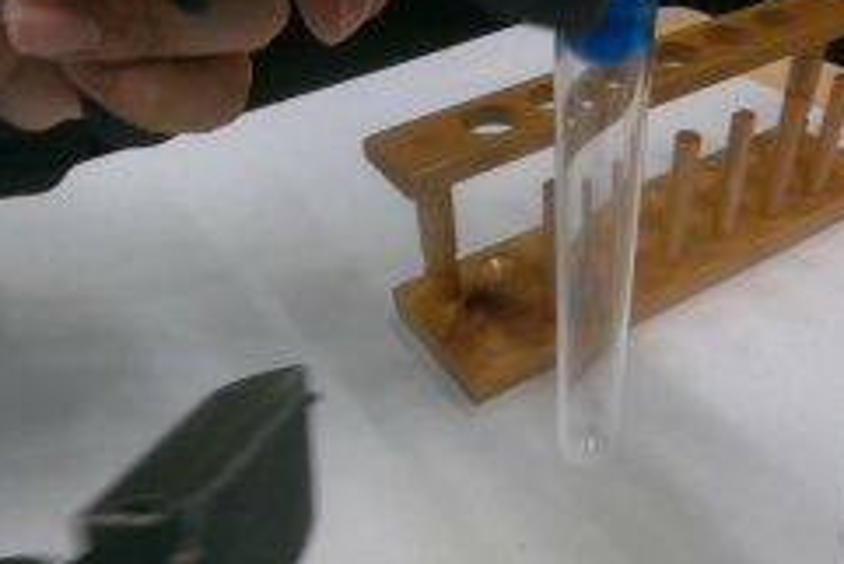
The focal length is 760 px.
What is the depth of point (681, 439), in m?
0.277
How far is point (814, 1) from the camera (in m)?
0.344
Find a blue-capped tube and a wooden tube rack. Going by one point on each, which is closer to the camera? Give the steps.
Blue-capped tube: pixel (600, 68), depth ≈ 10.6 cm
Wooden tube rack: pixel (761, 190), depth ≈ 34.3 cm
Depths: 10.6 < 34.3
Closer to the camera: blue-capped tube
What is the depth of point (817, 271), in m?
0.342
